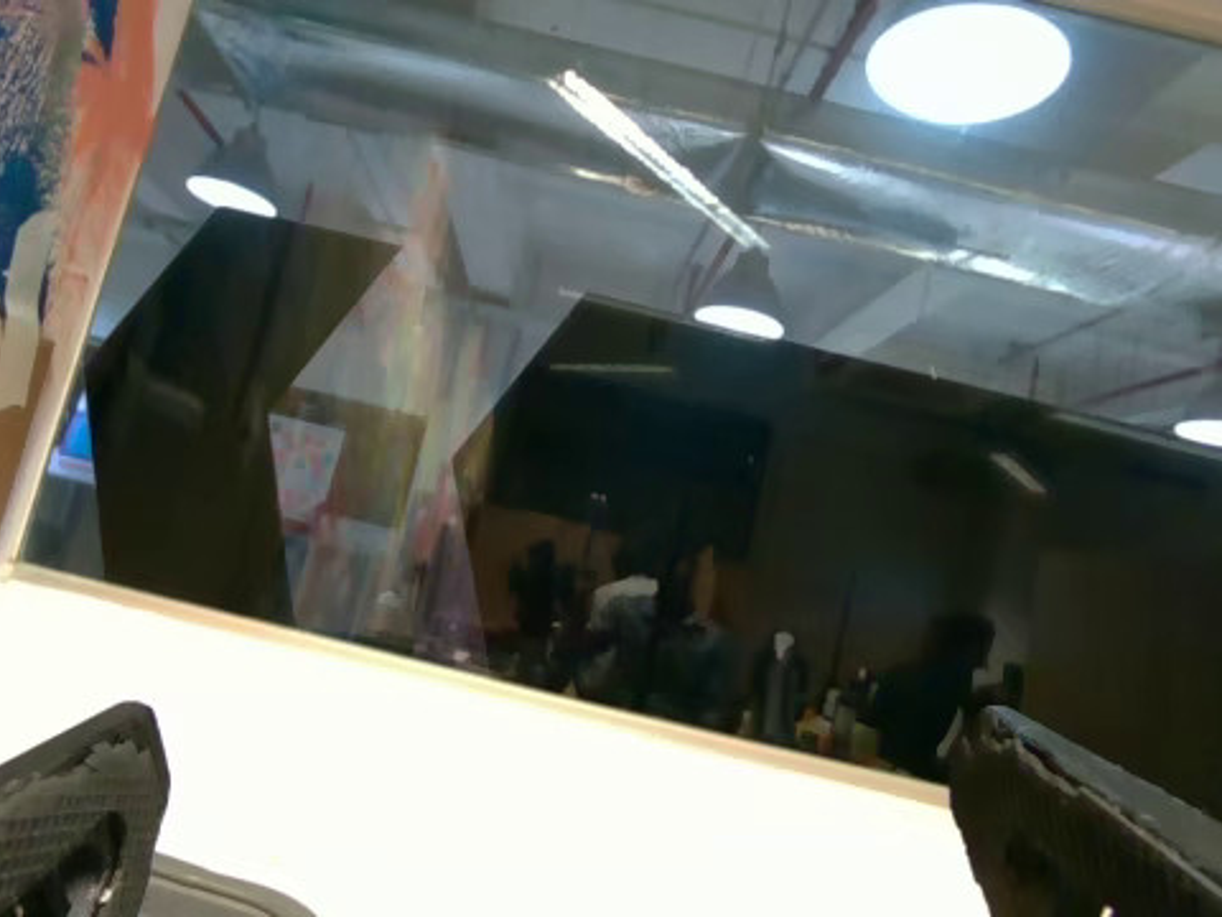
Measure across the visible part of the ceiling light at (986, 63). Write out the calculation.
Physical size ≈ 23.2 cm
Edge pixels: (866, 63), (1070, 63)
Size in the image = 1070 - 866 = 204 px
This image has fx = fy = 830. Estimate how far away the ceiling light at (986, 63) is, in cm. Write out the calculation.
Depth = focal length * physical size / size in the image = 830 * 23.2 / 204 = 94.4 cm
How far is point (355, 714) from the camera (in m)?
0.82
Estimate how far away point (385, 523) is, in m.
0.88
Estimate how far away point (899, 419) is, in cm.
90.9
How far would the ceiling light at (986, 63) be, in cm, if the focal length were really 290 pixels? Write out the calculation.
Depth = focal length * physical size / size in the image = 290 * 23.2 / 204 = 33.0 cm
